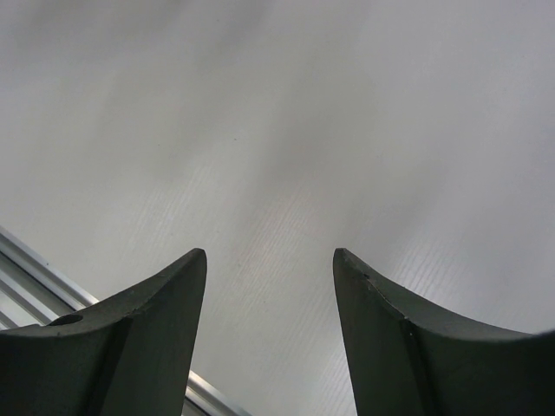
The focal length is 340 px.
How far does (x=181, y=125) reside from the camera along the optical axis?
1.135ft

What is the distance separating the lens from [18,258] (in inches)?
15.14

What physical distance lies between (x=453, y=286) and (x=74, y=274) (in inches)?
14.82

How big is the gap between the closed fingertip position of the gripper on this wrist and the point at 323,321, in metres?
0.176

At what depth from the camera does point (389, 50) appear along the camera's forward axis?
303mm

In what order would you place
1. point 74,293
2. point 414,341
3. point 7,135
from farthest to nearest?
1. point 7,135
2. point 74,293
3. point 414,341

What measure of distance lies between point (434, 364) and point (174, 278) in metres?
0.075

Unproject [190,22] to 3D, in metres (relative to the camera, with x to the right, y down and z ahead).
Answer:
(-0.091, -0.198, 0.352)

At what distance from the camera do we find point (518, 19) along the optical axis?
0.922 feet

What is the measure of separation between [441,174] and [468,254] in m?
0.070

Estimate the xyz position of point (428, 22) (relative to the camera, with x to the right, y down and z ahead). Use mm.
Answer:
(134, -166, 297)

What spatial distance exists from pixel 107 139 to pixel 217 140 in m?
0.129

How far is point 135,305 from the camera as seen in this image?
0.275ft

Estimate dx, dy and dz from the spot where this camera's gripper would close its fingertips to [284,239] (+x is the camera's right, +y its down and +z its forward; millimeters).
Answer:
(10, 6, 165)

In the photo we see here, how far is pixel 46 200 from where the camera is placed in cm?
38.0

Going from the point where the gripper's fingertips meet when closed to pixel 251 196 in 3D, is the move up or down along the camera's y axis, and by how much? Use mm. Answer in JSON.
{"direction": "up", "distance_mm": 34}

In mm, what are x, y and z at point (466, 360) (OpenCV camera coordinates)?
(27, 22, 48)

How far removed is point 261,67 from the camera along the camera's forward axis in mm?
330

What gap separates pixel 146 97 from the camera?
1.174ft

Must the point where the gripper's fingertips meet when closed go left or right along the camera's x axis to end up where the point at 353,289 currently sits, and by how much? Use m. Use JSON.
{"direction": "right", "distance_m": 0.029}

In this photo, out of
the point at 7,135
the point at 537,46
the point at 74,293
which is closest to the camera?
the point at 537,46

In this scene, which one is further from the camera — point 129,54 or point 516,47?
point 129,54

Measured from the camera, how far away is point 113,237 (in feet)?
1.169

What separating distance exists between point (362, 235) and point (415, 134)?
0.099 m

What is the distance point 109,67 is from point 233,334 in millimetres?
316

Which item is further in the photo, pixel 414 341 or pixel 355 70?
pixel 355 70
